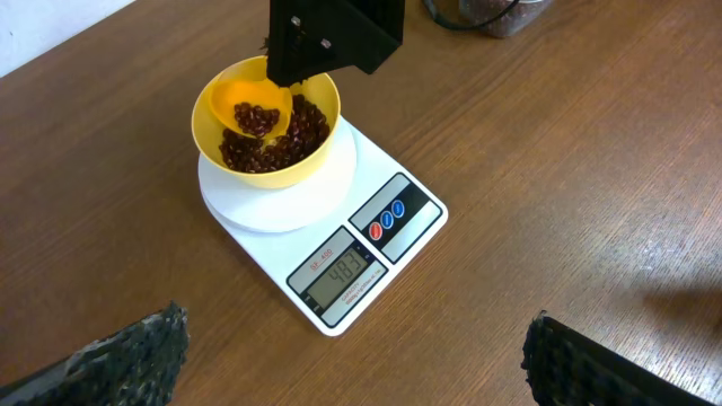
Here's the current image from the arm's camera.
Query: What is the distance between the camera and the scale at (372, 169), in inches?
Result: I'd say 13.3 inches.
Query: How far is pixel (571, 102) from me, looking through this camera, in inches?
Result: It's about 15.5 inches away.
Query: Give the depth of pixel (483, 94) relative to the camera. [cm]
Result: Somewhere near 40.0 centimetres.
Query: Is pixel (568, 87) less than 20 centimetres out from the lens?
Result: no
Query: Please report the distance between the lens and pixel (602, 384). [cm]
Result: Maybe 7.0 centimetres.
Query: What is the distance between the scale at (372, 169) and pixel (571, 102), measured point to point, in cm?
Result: Looks like 23.7 centimetres.
